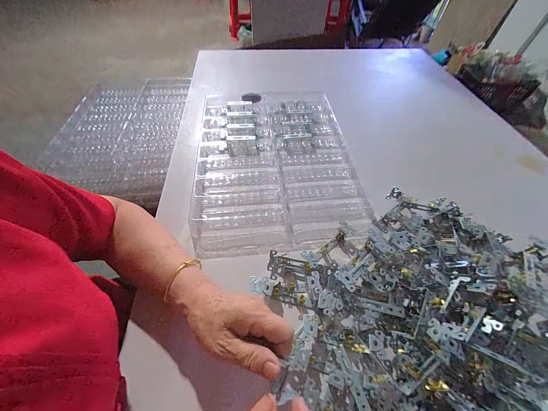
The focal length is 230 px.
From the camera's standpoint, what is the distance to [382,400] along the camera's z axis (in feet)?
0.88

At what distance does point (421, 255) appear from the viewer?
0.36 meters

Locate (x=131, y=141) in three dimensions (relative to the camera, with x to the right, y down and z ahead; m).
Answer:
(-0.411, -0.184, 0.673)

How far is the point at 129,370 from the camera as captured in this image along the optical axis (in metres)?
0.29

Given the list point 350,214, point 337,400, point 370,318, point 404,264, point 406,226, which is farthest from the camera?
point 350,214

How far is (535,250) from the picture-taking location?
1.310 feet

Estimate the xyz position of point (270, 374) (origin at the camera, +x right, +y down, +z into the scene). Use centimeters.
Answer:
(-0.3, 16.1, 22.2)

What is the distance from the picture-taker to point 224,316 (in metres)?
0.25

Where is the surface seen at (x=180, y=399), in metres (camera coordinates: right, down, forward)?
(-0.113, 0.234, 0.280)

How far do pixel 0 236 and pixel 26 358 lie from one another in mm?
104

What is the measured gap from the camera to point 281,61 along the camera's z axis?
1069mm

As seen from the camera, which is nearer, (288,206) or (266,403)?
(266,403)

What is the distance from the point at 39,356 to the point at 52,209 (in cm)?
15.7

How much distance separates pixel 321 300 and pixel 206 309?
0.16m

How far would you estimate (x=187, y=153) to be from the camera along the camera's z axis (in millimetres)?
557

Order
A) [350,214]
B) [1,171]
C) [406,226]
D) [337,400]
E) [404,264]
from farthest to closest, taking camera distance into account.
[350,214] > [406,226] > [404,264] > [337,400] > [1,171]

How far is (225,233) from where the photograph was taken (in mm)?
424

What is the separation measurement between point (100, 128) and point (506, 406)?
100.7 centimetres

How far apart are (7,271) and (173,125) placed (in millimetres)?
638

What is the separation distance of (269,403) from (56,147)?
0.84 metres

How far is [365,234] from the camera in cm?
42.9

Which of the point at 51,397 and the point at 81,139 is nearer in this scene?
the point at 51,397

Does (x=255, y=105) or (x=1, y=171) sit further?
(x=255, y=105)
